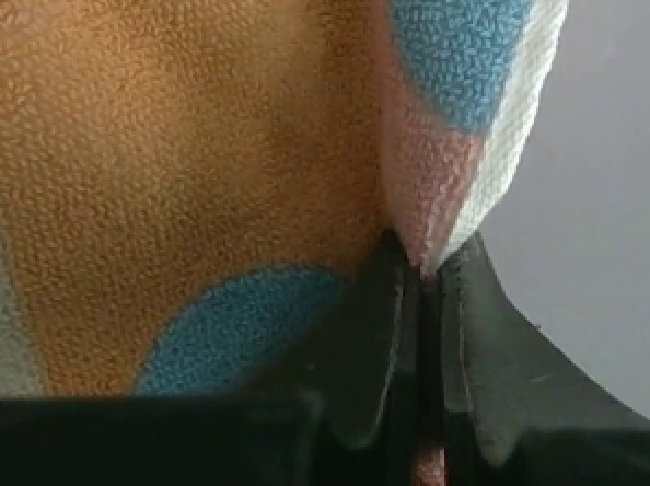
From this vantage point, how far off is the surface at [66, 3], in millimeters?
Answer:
About 118 mm.
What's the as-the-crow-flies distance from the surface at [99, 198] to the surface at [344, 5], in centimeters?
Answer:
I get 4.5 cm.
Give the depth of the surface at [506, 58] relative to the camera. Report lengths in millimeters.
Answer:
About 112 mm from the camera.
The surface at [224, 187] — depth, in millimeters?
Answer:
Its depth is about 131 mm.
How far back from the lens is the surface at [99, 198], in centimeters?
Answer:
Somewhere near 12.6 cm.
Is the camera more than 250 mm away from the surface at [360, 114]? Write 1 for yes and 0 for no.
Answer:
0
